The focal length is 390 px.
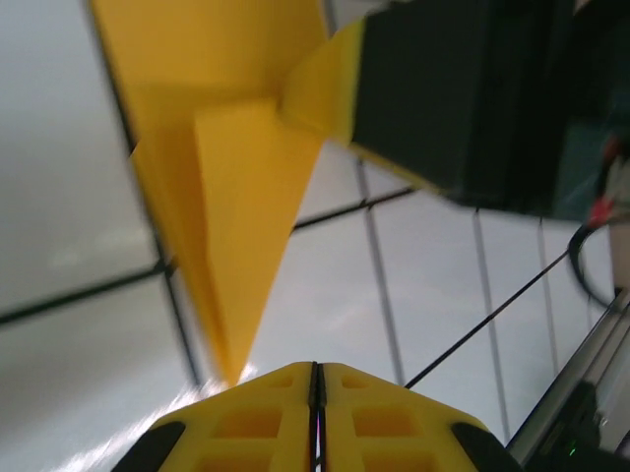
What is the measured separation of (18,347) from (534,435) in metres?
0.36

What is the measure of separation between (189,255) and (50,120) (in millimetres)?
55

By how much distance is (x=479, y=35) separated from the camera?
0.326 ft

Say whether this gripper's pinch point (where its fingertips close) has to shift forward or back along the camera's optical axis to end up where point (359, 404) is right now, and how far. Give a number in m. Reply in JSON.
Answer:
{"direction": "back", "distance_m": 0.024}

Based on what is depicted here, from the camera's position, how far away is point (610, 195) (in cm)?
8.8

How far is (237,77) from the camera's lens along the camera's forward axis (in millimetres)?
143

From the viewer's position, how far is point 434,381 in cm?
22.3

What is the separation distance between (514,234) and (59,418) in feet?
0.96

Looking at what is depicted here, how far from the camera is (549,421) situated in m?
0.33

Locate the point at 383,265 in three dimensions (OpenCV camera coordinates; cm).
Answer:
(3.5, 1.3, 19.6)

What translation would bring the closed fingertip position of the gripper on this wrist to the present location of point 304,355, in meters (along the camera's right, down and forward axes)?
(-0.005, 0.015, 0.069)

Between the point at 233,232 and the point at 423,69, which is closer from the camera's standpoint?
the point at 423,69

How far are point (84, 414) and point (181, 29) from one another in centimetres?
12.5

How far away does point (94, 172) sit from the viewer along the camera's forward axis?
11.4 cm

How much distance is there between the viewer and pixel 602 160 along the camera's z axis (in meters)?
0.09

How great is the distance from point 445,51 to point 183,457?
4.26 inches

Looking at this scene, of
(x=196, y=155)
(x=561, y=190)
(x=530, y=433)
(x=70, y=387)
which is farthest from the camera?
(x=530, y=433)

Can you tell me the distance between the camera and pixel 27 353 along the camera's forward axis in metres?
0.10

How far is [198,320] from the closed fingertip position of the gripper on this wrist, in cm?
5.7

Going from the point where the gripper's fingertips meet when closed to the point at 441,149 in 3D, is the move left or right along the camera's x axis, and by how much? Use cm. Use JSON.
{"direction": "right", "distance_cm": 3.4}

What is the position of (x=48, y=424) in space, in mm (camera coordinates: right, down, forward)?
(-73, 51, 106)

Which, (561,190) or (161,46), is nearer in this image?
(561,190)

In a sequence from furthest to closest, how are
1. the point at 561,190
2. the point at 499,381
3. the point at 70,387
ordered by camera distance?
1. the point at 499,381
2. the point at 70,387
3. the point at 561,190

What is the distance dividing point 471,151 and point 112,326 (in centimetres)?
11.5

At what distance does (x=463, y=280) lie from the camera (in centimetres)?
24.4

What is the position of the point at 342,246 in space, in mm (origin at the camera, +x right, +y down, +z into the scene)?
(13, 4, 177)

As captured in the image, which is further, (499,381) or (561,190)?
(499,381)
